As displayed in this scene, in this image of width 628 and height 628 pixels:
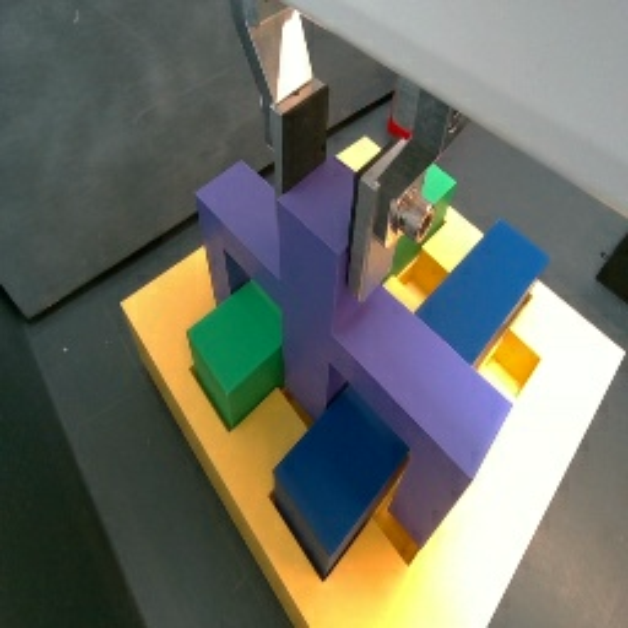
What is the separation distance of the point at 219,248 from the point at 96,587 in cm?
13.9

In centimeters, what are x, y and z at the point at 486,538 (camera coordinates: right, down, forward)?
(8.8, 8.1, 18.6)

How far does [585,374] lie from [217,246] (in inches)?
8.99

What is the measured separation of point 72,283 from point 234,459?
7.75 inches

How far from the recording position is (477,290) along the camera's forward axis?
8.94 inches

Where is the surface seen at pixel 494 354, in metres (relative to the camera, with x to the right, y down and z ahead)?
(0.131, 0.020, 0.266)

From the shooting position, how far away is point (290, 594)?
0.559ft

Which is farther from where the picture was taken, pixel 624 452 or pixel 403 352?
pixel 624 452

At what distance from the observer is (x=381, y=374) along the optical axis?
145 millimetres

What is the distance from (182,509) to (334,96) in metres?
0.351

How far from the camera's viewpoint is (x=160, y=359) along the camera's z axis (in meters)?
0.224

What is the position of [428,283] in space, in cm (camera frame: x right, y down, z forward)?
(9.1, -1.9, 28.8)

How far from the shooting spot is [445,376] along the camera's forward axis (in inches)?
5.69

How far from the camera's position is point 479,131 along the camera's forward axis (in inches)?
18.21

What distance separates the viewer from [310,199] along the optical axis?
13.9 cm

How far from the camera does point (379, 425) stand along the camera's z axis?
0.183m

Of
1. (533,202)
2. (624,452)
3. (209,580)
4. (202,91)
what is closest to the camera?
(209,580)

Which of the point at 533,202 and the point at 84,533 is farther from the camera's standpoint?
the point at 533,202

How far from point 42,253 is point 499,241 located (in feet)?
1.081

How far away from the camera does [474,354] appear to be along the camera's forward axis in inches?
8.05

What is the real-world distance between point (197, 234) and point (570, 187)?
39.9 centimetres

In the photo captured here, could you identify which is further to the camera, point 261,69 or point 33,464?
point 33,464

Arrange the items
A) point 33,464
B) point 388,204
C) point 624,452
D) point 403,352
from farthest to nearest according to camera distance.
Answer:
point 624,452
point 33,464
point 403,352
point 388,204
